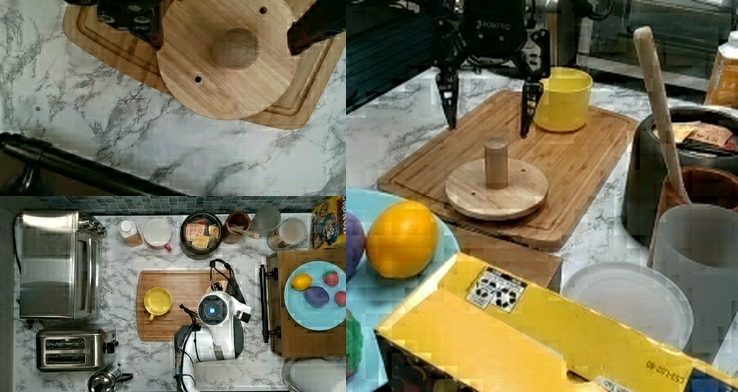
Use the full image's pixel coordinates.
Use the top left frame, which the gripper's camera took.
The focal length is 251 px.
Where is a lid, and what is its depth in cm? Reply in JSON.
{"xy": [227, 57], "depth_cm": 18.8}
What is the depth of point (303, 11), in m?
0.266
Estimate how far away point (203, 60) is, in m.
0.241
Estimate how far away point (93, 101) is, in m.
0.312
